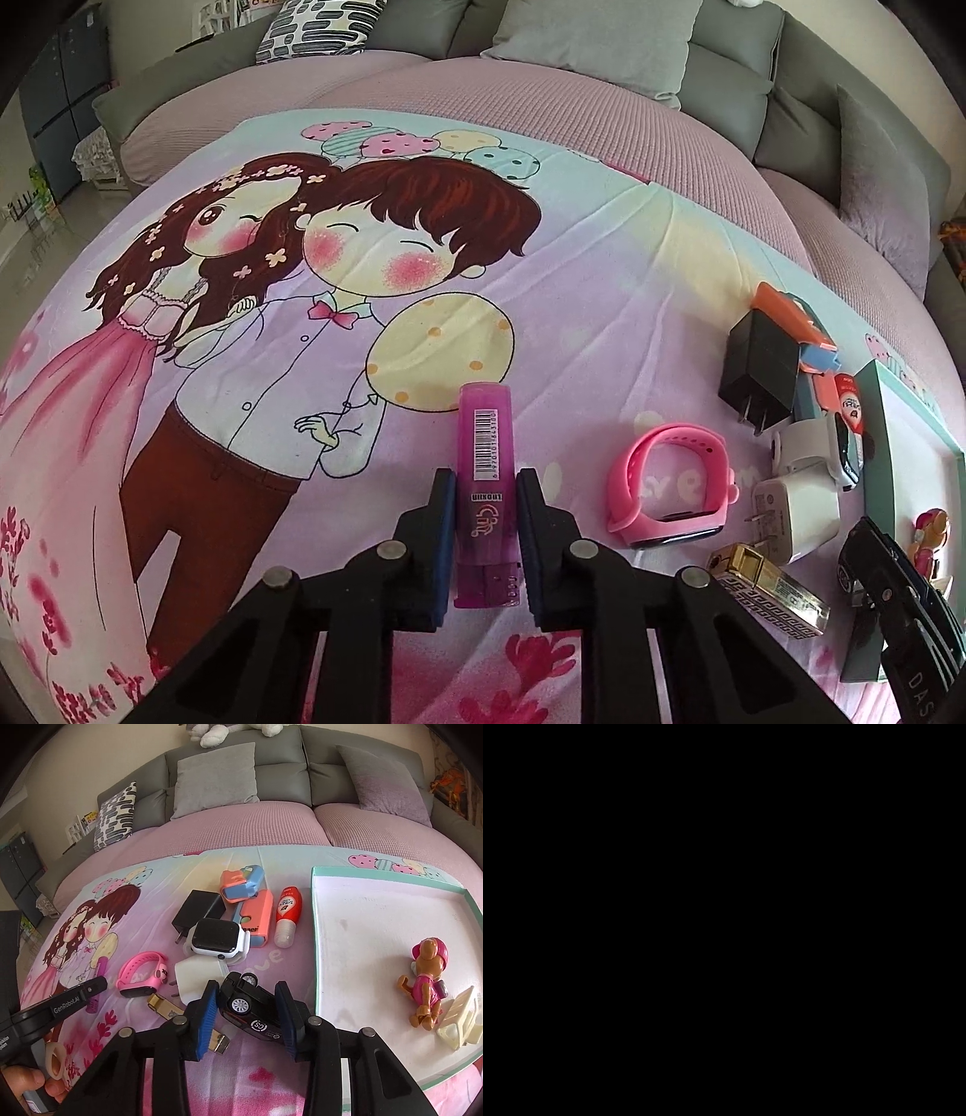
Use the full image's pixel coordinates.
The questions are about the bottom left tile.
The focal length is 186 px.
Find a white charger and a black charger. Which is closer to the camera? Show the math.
White charger: pixel (196, 979), depth ≈ 14.5 cm
Black charger: pixel (200, 908), depth ≈ 19.5 cm
Depths: 14.5 < 19.5
Closer: white charger
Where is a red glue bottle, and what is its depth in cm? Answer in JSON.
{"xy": [287, 913], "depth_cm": 17.8}
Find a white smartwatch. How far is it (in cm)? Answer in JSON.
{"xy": [219, 939], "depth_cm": 14.7}
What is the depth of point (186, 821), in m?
0.589
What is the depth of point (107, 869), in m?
0.527
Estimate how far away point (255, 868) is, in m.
0.227
